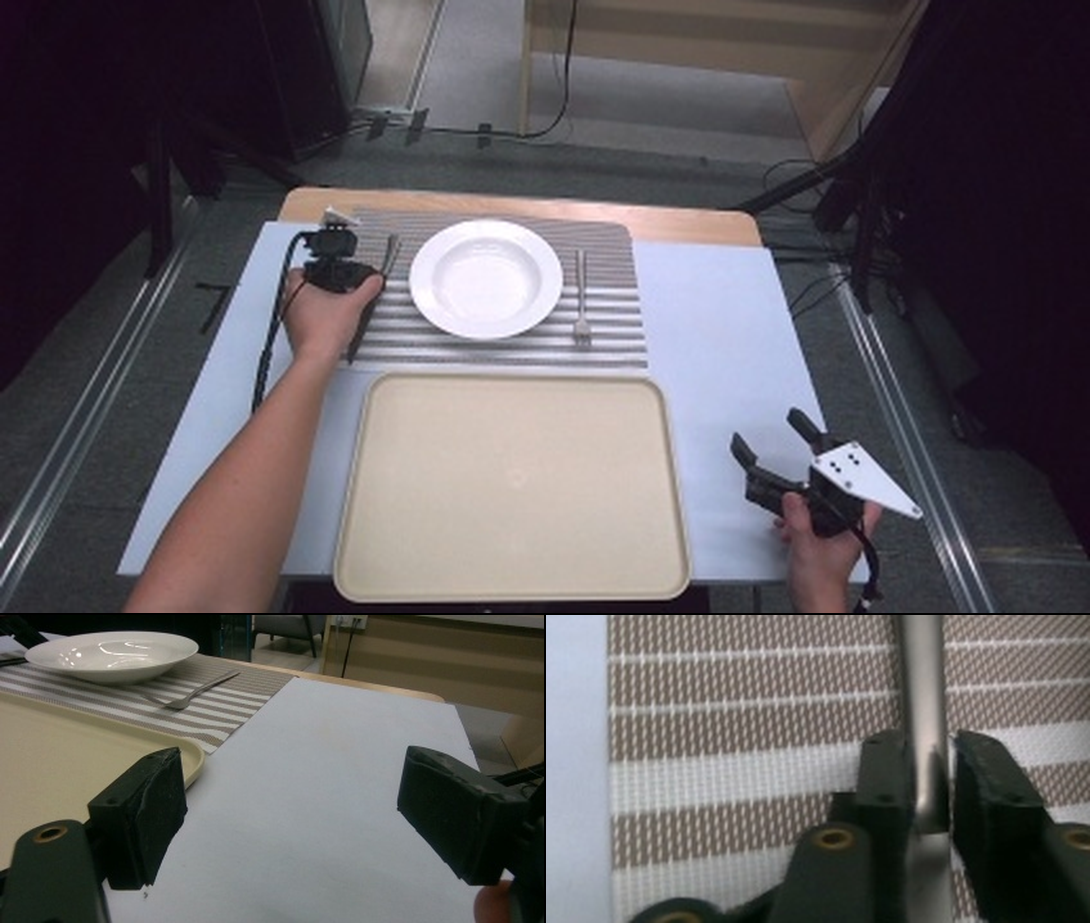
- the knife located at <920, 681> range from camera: 10.3cm
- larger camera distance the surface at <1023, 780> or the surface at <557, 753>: the surface at <557, 753>
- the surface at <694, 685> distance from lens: 11.5cm
